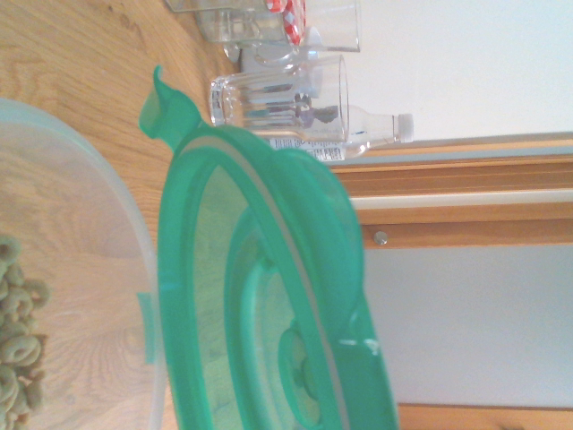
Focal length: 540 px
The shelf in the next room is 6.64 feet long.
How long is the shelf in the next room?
6.64 feet
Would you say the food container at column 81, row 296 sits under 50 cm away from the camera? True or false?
true
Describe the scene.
The view is turned sideways, with a translucent green lid in front of a clear container holding small ring-shaped pieces. They are on a wooden surface, with clear glassware and a plastic bottle nearby. Behind them are a pale wall and wood-framed panels, one with a round knob.
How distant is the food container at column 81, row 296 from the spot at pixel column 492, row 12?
The actual distance between the spot at pixel column 492, row 12 and the food container at column 81, row 296 is close to 77.3 cm.
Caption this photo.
A green plastic lid beside a clear tub of ring-shaped pieces on a wooden surface.
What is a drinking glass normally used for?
Holding drinks
